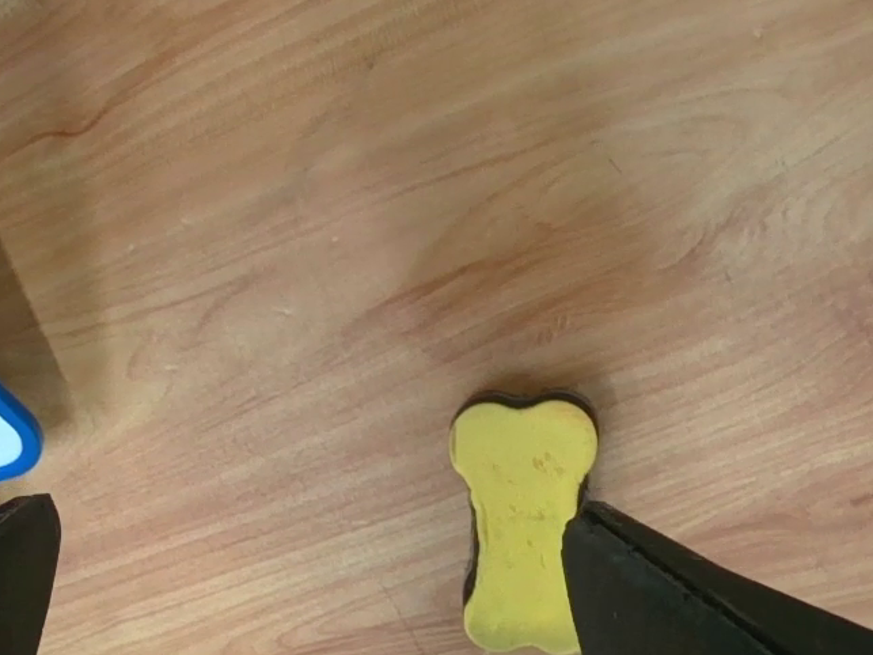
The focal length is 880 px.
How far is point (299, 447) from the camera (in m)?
0.268
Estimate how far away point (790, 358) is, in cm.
22.4
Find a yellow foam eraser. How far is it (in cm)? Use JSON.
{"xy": [520, 438], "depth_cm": 23.2}
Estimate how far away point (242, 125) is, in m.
0.248
